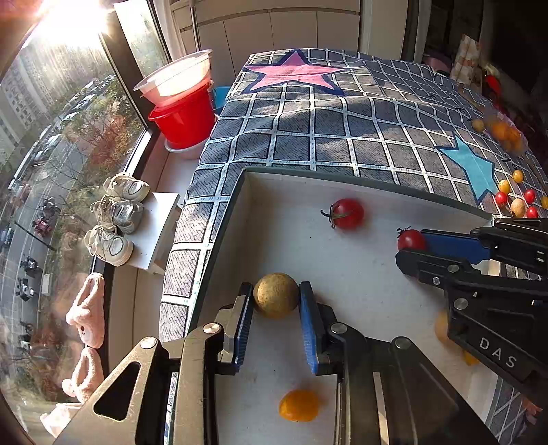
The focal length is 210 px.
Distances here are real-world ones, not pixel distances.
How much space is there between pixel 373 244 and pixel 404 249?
0.025m

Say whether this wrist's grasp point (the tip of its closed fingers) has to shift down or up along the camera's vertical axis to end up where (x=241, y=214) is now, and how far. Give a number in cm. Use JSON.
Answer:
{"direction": "up", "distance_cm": 4.7}

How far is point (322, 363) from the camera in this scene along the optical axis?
6.6cm

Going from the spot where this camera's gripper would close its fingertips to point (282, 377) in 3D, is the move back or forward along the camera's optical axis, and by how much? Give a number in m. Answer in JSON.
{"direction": "back", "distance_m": 0.026}

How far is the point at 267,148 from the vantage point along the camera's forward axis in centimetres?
19.2

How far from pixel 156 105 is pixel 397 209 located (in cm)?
104.0

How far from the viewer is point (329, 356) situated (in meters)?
0.069

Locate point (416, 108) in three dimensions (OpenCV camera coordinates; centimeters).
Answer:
(20.2, -18.0, 21.4)

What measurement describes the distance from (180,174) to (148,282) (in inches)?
22.09

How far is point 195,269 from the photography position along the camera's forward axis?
144 millimetres

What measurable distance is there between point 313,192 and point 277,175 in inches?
1.07

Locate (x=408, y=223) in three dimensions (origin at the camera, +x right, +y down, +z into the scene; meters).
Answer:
(0.103, -0.008, 0.141)

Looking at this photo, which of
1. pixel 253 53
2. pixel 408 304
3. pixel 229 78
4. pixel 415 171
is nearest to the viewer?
pixel 408 304

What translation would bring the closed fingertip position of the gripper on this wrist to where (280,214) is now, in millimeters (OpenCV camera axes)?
(3, -49, 25)

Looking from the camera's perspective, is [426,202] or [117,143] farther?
[117,143]

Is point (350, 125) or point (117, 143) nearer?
point (350, 125)

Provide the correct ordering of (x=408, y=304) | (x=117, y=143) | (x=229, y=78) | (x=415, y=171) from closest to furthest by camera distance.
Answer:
(x=408, y=304) → (x=415, y=171) → (x=117, y=143) → (x=229, y=78)

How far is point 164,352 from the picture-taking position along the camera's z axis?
66mm

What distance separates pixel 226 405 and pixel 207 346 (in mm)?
69

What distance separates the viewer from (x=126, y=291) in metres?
0.650

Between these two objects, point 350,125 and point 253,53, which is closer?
point 350,125

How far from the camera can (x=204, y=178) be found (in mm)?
182

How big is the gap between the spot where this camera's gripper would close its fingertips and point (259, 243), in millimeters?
35

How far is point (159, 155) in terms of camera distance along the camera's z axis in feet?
3.134

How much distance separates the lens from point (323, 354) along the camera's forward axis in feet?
0.231

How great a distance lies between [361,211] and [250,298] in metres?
0.094

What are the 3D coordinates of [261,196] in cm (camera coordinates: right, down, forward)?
(-1.0, -2.7, 15.0)
